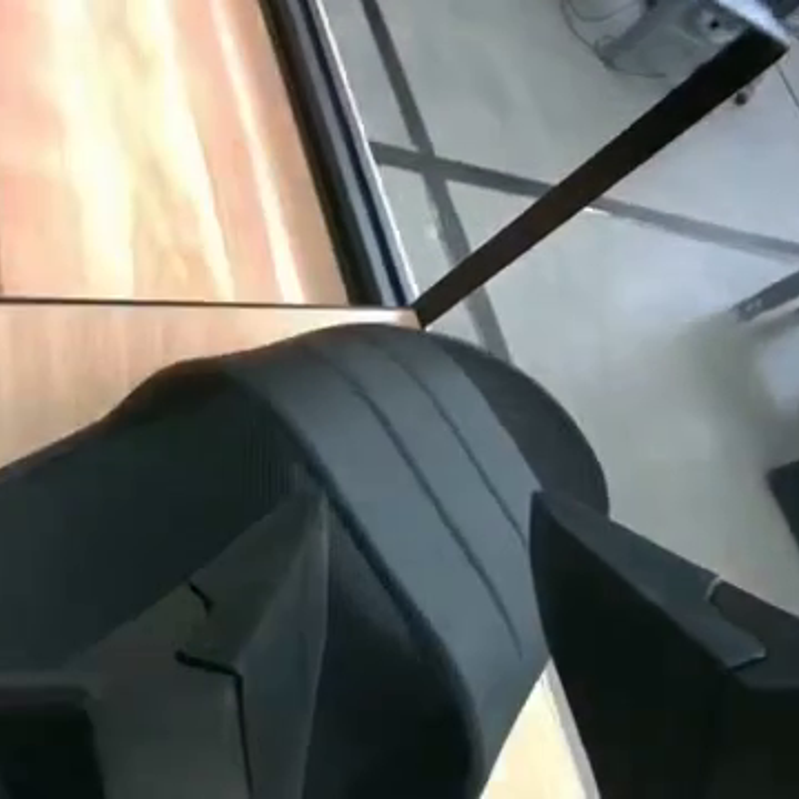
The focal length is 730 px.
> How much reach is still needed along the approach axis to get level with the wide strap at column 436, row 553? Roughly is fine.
3cm
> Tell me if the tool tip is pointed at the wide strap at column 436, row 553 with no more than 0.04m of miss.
yes
